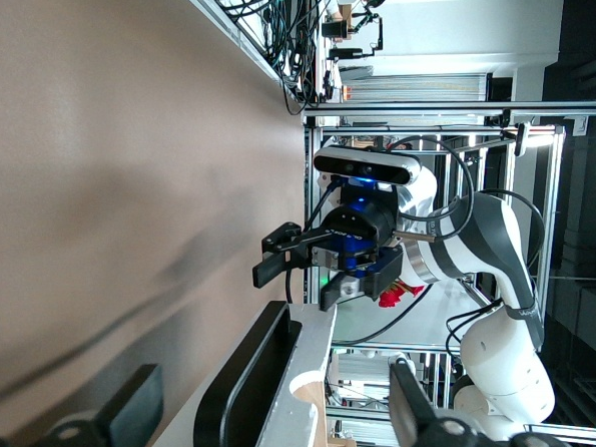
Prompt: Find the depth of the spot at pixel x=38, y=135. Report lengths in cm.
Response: Approximately 24 cm.

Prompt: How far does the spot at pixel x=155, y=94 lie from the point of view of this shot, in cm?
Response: Estimated at 38 cm.

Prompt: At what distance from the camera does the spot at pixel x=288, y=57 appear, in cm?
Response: Depth: 110 cm.

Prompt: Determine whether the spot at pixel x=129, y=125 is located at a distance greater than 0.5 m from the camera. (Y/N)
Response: N.

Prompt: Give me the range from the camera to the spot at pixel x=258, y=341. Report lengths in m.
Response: 0.23 m or so.

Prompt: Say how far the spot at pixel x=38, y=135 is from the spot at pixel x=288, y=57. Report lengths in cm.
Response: Close to 96 cm.

